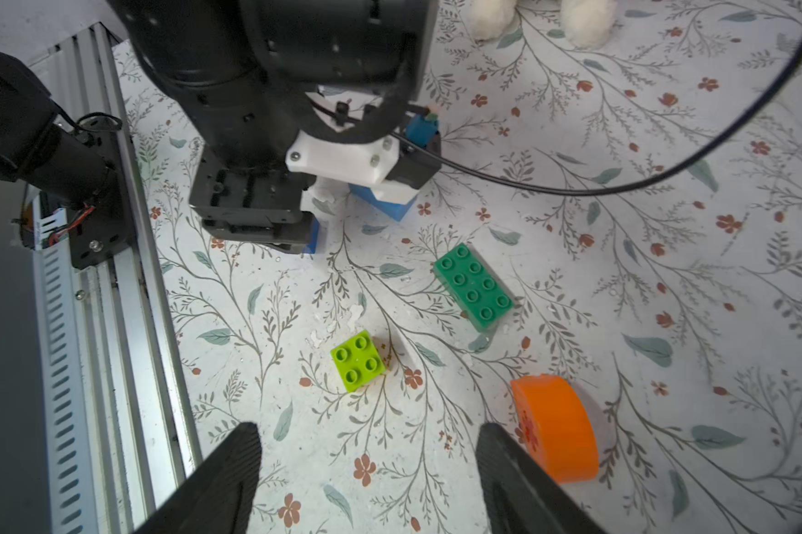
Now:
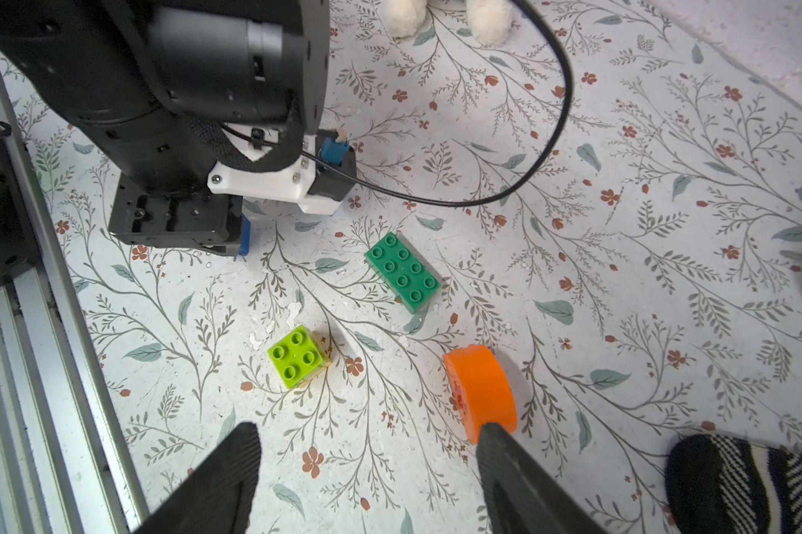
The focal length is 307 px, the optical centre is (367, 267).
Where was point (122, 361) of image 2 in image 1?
[195, 341]
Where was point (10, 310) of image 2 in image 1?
[109, 283]
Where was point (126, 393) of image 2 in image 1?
[197, 371]
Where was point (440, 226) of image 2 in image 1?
[515, 241]
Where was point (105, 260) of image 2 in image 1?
[188, 246]
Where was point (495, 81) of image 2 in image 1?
[589, 87]
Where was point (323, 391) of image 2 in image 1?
[379, 399]
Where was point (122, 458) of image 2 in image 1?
[189, 432]
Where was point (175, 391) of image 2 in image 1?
[239, 376]
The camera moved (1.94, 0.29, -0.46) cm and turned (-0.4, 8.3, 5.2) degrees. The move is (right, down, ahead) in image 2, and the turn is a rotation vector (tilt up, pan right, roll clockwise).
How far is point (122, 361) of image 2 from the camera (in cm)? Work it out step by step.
Same point in image 1: (195, 341)
Lens distortion: small
With the camera's turn undone = (195, 341) rotated by (0.4, -8.3, -5.2) degrees = (140, 365)
Parallax in x = 140 − 122 = 18 px
Pixels from centre = 140 − 367 = -227 px
Depth = (focal length × move right − pixels from centre × move ahead) ÷ parallax = (307 × 1.94 − (-227) × (-0.46)) ÷ 18 = (595.58 − 104.42) ÷ 18 = 491.16 ÷ 18 = 27.3 cm
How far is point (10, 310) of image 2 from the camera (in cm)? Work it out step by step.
Same point in image 1: (109, 283)
Lens distortion: small
With the camera's turn undone = (109, 283) rotated by (0.4, -8.3, -5.2) degrees = (25, 312)
Parallax in x = 25 − 10 = 15 px
Pixels from centre = 25 − 367 = -342 px
Depth = (focal length × move right − pixels from centre × move ahead) ÷ parallax = (307 × 1.94 − (-342) × (-0.46)) ÷ 15 = (595.58 − 157.32) ÷ 15 = 438.26 ÷ 15 = 29.2 cm
